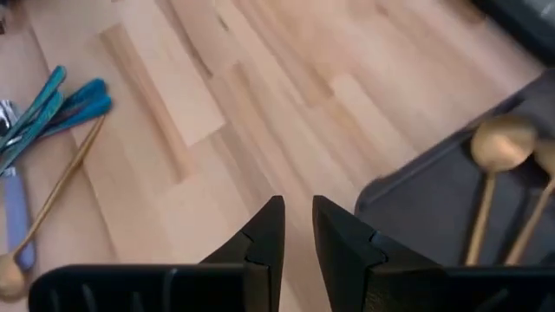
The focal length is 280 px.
So is the dark bin near (424, 216) left of the fingers, or right of them?
Right, that's it.
0.061 meters forward along the gripper axis — would that still leave it short of the dark bin near (424, 216)?
Yes.
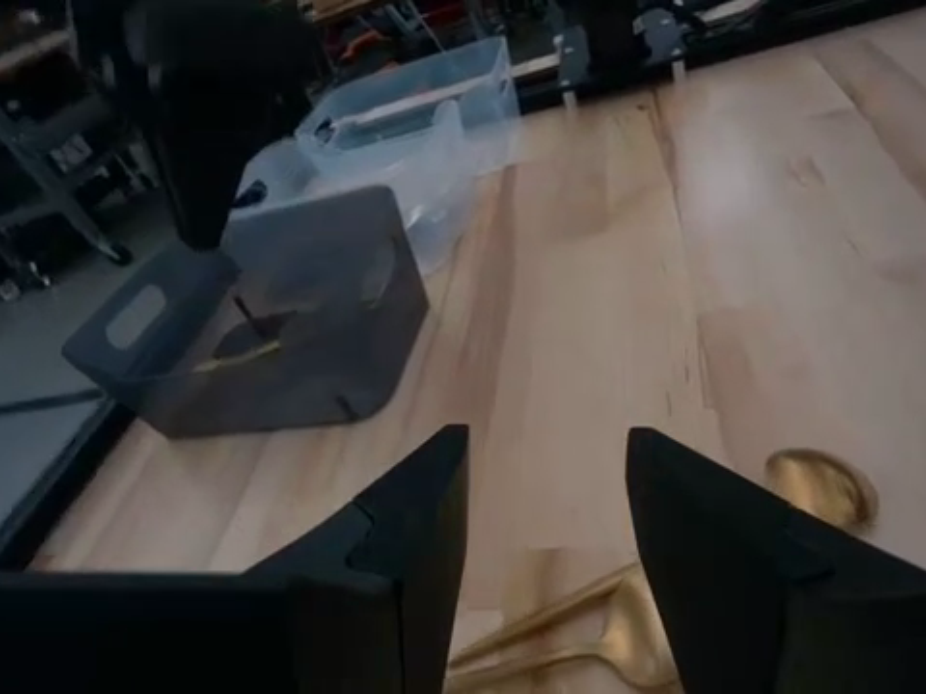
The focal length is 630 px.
So is the gold spoon bowl near (820, 484) left of the fingers, or right of them?
Right, that's it.
0.22 meters forward along the gripper axis — would that still leave it short of the gold spoon bowl near (820, 484)?
No.
